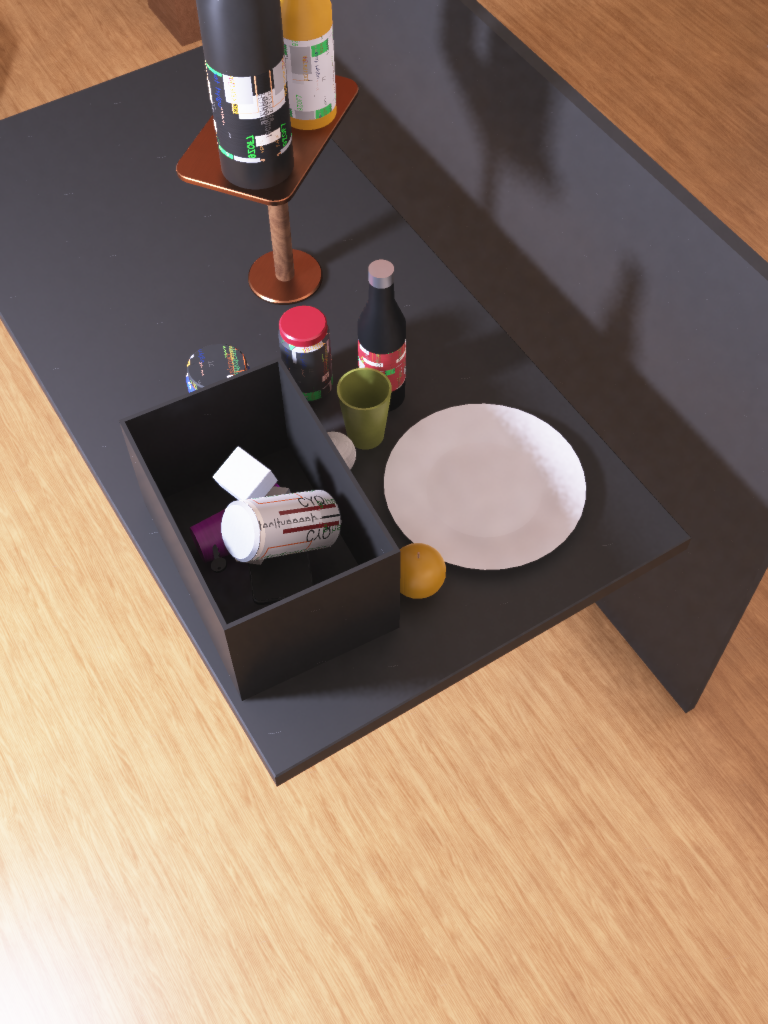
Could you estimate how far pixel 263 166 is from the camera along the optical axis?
4.513 ft

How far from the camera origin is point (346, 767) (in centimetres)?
203.9

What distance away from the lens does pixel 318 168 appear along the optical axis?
1.81 meters

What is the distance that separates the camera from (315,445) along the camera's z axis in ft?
4.51

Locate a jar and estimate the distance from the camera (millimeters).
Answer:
(307, 350), 1472 millimeters

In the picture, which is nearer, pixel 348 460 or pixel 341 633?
pixel 341 633

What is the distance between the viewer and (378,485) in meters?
1.49

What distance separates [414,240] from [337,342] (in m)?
0.22

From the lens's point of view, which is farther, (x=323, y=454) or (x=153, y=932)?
(x=153, y=932)

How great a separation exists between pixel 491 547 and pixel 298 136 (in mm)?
556

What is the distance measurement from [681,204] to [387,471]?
48.7cm

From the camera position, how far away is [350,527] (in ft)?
4.53

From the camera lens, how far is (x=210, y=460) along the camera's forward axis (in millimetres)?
1462

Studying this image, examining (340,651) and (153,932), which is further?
(153,932)

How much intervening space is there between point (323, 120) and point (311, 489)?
454 mm

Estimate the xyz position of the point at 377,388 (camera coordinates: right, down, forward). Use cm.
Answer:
(-0.8, -15.5, 148.9)

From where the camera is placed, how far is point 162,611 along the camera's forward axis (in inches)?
86.93

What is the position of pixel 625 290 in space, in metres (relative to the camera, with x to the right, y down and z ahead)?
(0.336, -0.308, 1.647)

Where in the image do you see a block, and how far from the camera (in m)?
(245,476), 1.315 m
